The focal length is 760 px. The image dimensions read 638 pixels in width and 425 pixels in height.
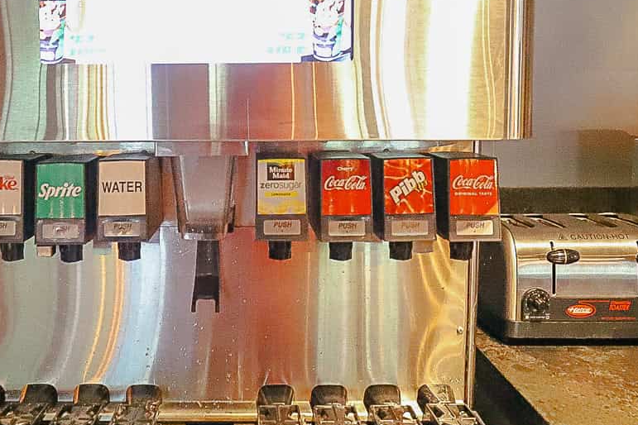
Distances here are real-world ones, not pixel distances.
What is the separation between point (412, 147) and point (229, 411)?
446mm

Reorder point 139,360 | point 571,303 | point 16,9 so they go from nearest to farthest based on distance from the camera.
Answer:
point 16,9
point 139,360
point 571,303

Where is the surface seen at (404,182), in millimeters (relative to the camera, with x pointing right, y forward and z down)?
(97, 922, -37)

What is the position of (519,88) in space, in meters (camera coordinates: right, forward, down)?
(0.24, 0.96, -0.15)

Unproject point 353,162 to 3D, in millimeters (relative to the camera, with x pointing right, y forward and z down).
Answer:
(38, 919, -61)

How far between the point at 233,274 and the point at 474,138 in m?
0.37

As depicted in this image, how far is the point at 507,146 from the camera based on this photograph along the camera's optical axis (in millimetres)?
1653

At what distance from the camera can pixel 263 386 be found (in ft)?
3.45

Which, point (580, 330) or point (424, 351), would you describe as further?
point (580, 330)

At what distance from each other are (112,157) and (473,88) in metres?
0.45

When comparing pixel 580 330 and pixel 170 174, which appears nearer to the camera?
pixel 170 174

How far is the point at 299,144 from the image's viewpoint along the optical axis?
1.05 metres

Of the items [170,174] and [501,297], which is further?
[501,297]

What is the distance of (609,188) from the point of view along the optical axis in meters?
1.70

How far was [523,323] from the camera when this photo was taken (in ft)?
4.32

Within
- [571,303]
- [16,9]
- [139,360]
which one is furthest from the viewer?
[571,303]

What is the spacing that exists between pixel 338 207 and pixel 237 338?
11.1 inches

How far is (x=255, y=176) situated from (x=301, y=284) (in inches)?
7.0

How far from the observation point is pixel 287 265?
3.51ft

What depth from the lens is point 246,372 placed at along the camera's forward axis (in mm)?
1089

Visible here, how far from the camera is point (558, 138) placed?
1.68 m

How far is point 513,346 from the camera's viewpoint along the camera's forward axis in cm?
133

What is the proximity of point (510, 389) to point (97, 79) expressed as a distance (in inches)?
29.0
